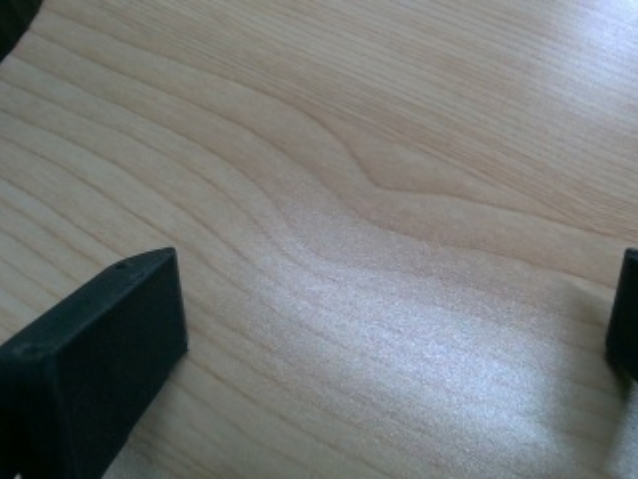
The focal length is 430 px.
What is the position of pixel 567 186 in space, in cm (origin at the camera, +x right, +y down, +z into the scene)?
(6.6, -1.4, 10.9)

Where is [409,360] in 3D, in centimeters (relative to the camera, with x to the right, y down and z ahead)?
(2.0, 2.6, 9.4)

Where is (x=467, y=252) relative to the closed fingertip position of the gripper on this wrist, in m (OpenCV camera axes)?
(0.018, -0.003, -0.008)

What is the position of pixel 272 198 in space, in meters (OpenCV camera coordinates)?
(-0.012, -0.011, 0.115)

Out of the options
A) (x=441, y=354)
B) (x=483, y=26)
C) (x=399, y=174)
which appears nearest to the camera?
(x=441, y=354)

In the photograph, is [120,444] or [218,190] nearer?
[120,444]

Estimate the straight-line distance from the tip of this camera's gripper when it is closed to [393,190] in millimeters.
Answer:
19

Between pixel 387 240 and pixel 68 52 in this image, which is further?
pixel 68 52

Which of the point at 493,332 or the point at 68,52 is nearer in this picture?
the point at 493,332

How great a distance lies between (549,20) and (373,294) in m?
0.112

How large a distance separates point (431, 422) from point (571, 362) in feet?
0.111

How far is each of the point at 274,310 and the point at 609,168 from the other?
9.6 cm

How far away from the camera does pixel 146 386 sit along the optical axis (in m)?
0.075

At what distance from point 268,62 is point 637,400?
132 millimetres

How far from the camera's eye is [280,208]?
0.113 metres

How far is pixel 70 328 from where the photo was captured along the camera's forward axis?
0.060 meters

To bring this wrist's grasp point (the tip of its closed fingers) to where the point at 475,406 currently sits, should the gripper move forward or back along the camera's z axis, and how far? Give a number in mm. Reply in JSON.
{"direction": "back", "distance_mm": 23}

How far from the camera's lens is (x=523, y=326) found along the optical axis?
95mm

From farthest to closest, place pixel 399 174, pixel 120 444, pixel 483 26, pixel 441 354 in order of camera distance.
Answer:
1. pixel 483 26
2. pixel 399 174
3. pixel 441 354
4. pixel 120 444

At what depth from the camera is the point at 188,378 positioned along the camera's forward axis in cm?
9.6

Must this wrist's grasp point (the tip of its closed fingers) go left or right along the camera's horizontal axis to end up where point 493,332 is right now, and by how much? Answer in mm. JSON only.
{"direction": "right", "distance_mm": 21}

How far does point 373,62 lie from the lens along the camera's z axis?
0.439 ft

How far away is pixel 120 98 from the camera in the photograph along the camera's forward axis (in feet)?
0.441

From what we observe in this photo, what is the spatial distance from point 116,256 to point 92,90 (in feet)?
0.193

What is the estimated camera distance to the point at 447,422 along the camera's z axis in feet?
0.287

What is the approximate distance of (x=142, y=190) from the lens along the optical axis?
0.119 metres

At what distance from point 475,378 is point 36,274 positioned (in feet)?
0.347
